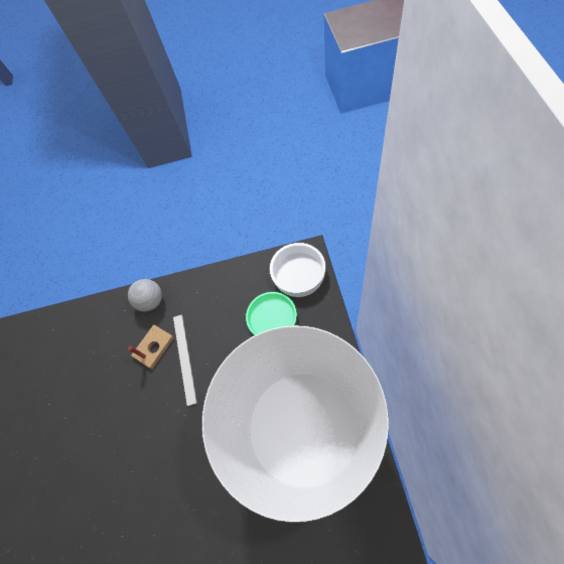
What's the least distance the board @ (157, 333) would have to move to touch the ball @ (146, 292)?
0.03 m
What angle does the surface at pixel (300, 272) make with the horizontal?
0 degrees
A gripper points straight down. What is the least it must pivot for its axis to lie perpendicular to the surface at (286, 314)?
0 degrees
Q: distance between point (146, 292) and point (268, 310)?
0.24 m
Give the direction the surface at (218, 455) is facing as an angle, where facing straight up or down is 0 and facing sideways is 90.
86 degrees
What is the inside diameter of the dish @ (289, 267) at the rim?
0.10 m
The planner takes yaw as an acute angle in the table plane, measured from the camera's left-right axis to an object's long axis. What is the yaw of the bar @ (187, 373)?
75 degrees
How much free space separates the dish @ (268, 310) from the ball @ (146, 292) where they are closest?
0.18 m
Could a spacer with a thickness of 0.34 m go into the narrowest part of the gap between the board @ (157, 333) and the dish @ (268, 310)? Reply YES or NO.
NO
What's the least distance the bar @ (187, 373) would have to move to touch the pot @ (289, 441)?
0.10 m
